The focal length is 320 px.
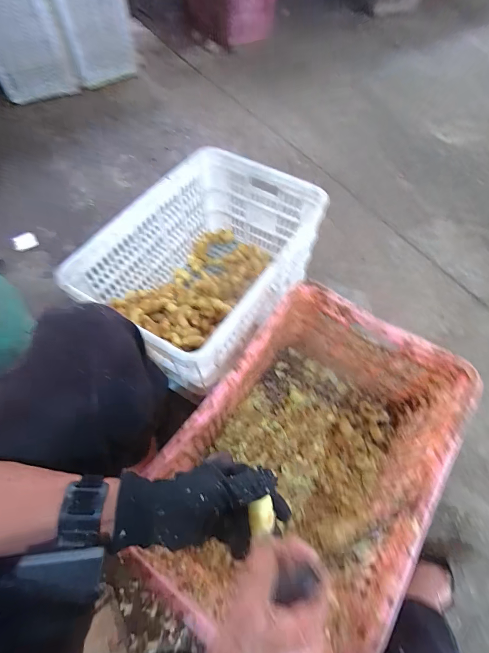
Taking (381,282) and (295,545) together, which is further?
(381,282)

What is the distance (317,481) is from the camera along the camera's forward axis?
62.0 centimetres

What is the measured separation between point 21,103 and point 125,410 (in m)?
1.715

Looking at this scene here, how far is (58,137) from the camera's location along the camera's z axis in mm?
1352

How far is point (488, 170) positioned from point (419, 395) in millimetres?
1022

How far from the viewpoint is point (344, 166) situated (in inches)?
45.08

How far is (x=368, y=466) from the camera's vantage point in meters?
0.666

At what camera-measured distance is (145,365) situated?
0.396 metres

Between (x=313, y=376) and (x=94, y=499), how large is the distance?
59.2cm

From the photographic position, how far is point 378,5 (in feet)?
6.098

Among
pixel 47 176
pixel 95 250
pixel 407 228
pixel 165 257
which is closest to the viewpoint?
pixel 95 250

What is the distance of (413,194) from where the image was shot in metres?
1.137

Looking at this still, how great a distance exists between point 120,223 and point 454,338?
893mm

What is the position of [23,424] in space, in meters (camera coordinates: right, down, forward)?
(-0.223, 0.099, 0.325)

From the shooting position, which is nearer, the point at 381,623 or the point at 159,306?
the point at 381,623

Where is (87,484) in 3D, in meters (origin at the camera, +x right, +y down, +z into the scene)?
(-0.148, 0.149, 0.303)

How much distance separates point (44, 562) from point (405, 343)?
1.889 ft

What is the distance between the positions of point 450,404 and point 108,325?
552mm

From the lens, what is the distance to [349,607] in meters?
0.458

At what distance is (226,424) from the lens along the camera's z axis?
27.63 inches

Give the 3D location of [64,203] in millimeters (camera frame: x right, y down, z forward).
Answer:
(-658, -449, 1176)

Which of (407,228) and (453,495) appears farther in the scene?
(407,228)

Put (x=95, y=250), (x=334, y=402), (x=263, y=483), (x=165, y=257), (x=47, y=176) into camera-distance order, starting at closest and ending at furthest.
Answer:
(x=263, y=483)
(x=95, y=250)
(x=334, y=402)
(x=165, y=257)
(x=47, y=176)
